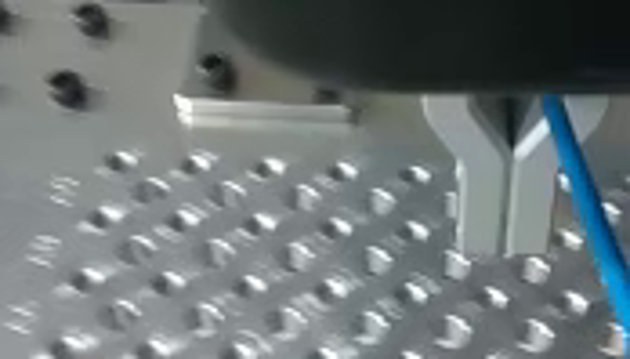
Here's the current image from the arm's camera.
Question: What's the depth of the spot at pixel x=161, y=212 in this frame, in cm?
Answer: 29.4

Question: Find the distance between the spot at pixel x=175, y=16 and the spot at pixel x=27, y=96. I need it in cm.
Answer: 5.2

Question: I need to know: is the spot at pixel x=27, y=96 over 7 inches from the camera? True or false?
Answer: True

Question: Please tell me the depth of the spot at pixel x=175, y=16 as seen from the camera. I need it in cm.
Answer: 34.8

